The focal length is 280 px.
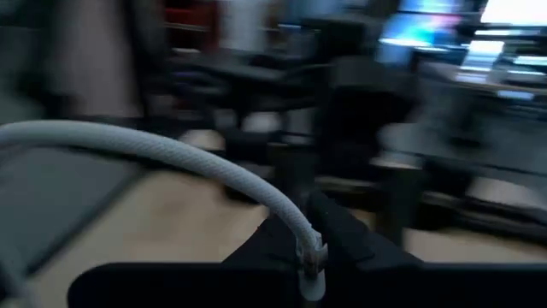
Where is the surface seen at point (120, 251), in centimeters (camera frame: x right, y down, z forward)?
(-21.0, 12.9, 37.0)

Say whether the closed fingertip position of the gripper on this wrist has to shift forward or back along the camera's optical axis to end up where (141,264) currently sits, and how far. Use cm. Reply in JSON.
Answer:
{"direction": "back", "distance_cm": 7.5}

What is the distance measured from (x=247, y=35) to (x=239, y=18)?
5.23 inches

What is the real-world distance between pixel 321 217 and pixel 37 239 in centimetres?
46.8

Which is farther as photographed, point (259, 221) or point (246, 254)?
point (259, 221)

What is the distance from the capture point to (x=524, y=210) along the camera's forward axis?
1.550ft

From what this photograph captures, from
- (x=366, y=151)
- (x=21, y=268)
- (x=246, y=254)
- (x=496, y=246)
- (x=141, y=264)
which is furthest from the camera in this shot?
(x=496, y=246)

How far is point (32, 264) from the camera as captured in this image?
34.7 centimetres

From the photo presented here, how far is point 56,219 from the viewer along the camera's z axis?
411mm

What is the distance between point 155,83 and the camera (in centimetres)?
45.3

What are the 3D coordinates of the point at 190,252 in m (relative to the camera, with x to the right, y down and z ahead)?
(-0.117, 0.132, 0.374)

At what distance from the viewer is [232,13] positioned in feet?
6.607

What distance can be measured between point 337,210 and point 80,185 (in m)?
0.534

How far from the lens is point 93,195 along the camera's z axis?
45.6cm

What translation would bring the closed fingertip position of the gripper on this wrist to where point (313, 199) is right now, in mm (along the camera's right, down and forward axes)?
(2, -3, -14)

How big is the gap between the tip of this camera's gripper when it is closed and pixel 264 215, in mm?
343

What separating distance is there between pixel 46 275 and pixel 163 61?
0.332 m

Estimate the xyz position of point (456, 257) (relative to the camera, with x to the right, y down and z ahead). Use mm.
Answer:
(260, 148, 395)

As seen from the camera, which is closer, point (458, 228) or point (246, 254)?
point (246, 254)

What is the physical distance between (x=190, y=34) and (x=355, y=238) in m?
2.199

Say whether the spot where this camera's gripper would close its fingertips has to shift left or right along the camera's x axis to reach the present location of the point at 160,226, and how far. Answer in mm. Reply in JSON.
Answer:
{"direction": "left", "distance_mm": 184}

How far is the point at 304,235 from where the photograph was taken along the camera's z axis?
6.9cm

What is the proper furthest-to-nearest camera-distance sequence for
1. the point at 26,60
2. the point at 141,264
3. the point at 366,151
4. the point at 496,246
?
the point at 26,60 → the point at 496,246 → the point at 366,151 → the point at 141,264

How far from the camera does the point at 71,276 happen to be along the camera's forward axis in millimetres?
335

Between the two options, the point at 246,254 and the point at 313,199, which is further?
the point at 313,199

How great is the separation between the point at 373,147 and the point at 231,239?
27.2 cm

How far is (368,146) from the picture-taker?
0.646 ft
